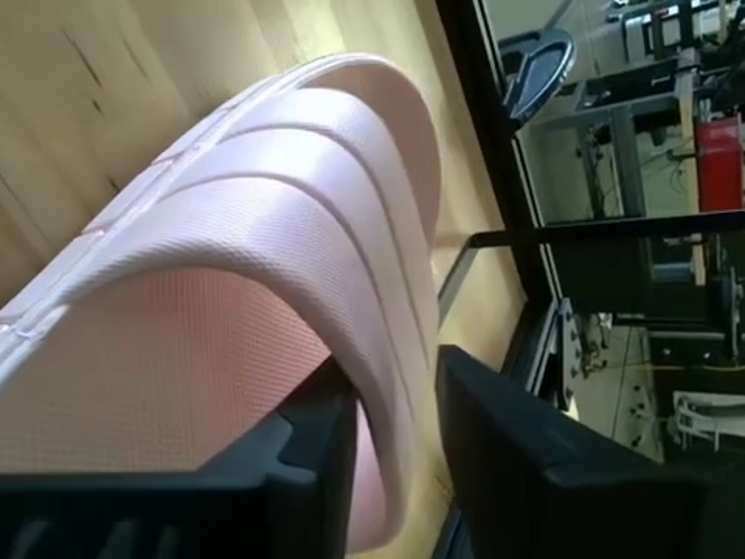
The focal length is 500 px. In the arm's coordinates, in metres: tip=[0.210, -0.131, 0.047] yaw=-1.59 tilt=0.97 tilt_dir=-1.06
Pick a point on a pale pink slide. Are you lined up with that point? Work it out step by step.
Pale pink slide: at (239, 312)
Where the gripper would land if lowered vertically: (403, 367)
Offset right in the image ≈ 0.006 m (as if seen from straight overhead; perspective puts the point's pixel left of the landing spot)
Offset up in the image ≈ 0.011 m
Image right, in the arm's axes = (cos(yaw), sin(yaw)) = (cos(-1.59), sin(-1.59)) = (-0.019, -1.000)
Image up, in the arm's axes = (-sin(yaw), cos(yaw)) = (1.000, -0.019)
Move = offset right × image right + offset up × image up = 0.006 × (-0.019, -1.000) + 0.011 × (1.000, -0.019) = (0.011, -0.006) m
Target = tip + move = (0.210, -0.131) + (0.011, -0.006) = (0.221, -0.137) m
Distance to move = √(0.011² + (-0.006)²) = 0.013 m
Lined up (within 0.02 m)? 0.013 < 0.02, so yes
